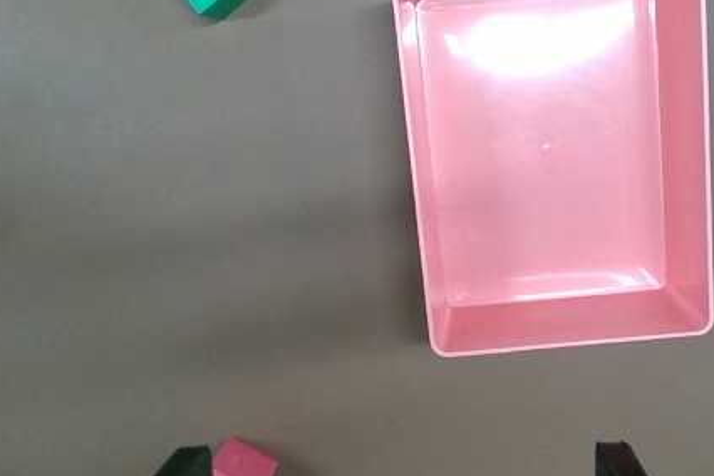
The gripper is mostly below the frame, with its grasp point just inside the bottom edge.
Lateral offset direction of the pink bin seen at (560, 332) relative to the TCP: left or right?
Right.
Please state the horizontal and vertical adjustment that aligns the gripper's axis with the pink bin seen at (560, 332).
115 millimeters to the right, 91 millimeters down.
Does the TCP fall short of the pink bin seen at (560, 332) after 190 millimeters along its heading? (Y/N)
Y.
